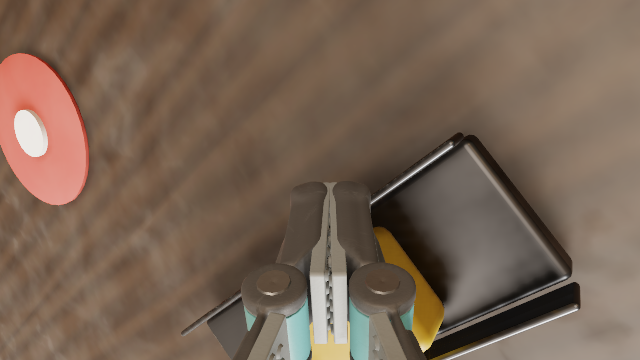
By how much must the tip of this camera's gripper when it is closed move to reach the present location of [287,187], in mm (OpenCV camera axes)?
(-19, -14, 79)

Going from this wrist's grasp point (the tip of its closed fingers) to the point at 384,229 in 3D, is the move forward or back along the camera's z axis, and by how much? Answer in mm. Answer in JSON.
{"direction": "forward", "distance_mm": 38}

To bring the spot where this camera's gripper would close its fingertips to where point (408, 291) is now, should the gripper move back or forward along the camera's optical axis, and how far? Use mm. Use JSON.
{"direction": "back", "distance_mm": 39}

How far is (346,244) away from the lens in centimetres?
11.1

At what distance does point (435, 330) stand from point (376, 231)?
4.1 centimetres

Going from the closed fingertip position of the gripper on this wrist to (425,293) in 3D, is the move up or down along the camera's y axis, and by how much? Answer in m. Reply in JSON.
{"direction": "down", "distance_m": 0.025}

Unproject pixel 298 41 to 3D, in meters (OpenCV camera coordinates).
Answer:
(-0.009, -0.060, 0.191)

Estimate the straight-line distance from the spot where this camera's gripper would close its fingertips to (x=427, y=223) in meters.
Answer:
0.051

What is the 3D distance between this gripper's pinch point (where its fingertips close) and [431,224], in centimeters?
5.1

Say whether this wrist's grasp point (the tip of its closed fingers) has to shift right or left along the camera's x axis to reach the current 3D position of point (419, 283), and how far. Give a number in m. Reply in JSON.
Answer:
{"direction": "right", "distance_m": 0.034}

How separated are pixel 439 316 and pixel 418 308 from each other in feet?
0.042

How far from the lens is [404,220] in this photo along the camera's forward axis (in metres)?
0.173

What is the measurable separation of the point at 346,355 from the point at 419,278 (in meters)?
0.040

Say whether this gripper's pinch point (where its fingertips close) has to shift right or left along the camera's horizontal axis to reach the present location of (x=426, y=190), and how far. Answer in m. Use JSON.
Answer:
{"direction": "right", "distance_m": 0.037}

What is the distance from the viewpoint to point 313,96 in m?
0.194

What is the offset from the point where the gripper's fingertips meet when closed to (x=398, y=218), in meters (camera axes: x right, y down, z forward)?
(0.028, -0.002, 0.039)

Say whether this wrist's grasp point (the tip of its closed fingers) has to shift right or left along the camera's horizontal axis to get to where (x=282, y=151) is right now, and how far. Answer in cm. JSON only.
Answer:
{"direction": "left", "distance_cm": 2.1}

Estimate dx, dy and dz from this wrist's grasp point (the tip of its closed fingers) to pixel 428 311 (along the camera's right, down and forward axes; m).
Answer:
(0.036, 0.030, 0.025)

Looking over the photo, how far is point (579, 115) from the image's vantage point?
148 millimetres

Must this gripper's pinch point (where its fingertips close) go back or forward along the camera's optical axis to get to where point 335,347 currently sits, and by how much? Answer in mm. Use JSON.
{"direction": "forward", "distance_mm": 33}
